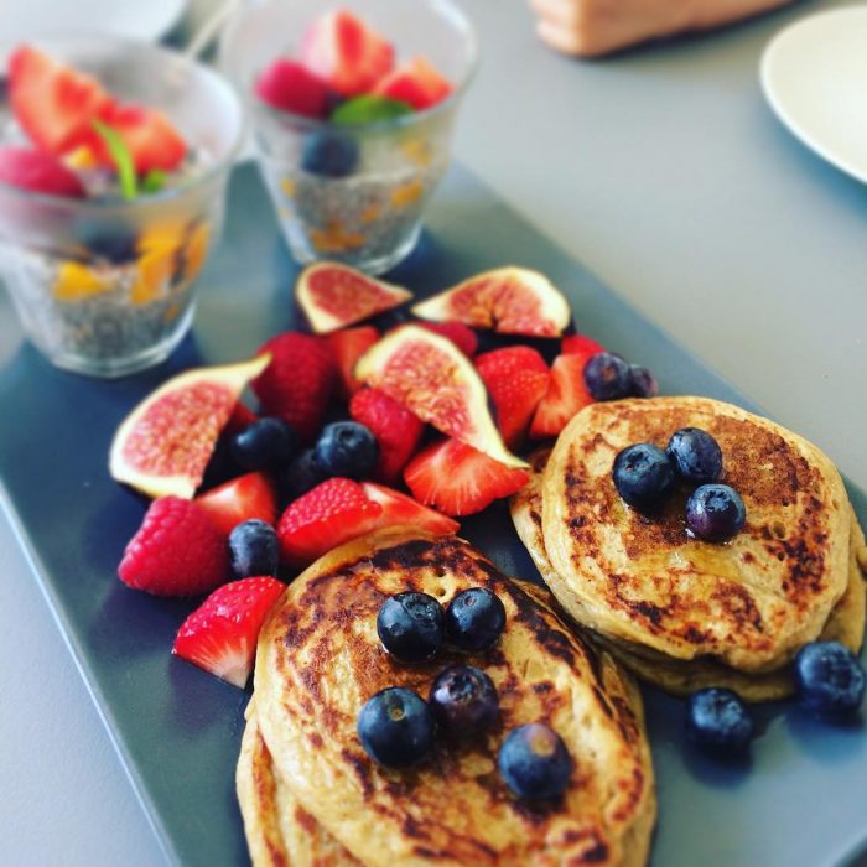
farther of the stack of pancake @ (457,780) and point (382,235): Point (382,235).
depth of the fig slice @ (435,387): 41.2 cm.
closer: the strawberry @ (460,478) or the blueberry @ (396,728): The blueberry.
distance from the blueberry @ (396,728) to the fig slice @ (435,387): 11.4 cm.
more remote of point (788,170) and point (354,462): Point (788,170).
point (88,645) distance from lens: 36.6 cm.
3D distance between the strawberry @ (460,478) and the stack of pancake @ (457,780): 8.8 cm.
